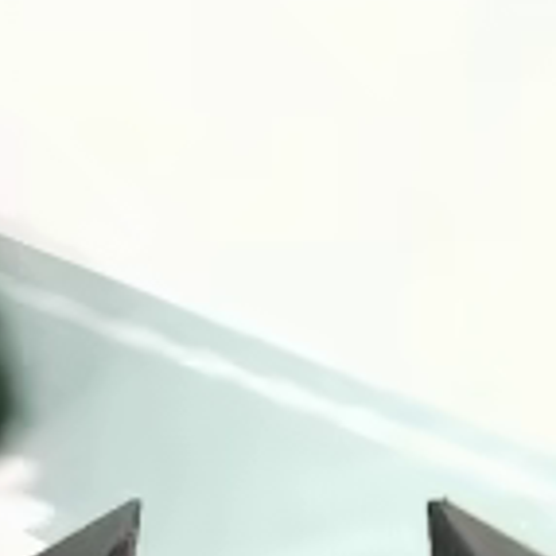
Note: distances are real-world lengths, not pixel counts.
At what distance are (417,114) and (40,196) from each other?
15.8cm

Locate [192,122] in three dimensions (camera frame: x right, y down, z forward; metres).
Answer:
(-0.035, -0.063, 0.368)

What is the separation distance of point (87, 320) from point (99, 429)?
0.160 ft

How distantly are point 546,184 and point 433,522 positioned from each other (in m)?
0.219

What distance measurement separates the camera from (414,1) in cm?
36.0

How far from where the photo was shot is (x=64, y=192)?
0.374m

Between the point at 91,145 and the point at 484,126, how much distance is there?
16.0 centimetres

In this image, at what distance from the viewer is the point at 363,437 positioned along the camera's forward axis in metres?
0.387

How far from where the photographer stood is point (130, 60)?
365mm

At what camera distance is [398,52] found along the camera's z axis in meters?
0.363

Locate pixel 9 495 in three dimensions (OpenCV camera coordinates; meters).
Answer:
(-0.120, 0.097, 0.392)

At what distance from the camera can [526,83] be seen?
364 mm

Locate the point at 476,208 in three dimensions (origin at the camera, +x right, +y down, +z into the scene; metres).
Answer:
(0.082, -0.029, 0.372)

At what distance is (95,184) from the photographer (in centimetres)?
37.3

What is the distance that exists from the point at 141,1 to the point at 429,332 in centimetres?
17.8

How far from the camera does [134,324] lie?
1.250 feet

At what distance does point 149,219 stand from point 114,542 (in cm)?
22.3

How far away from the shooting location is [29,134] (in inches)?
14.55
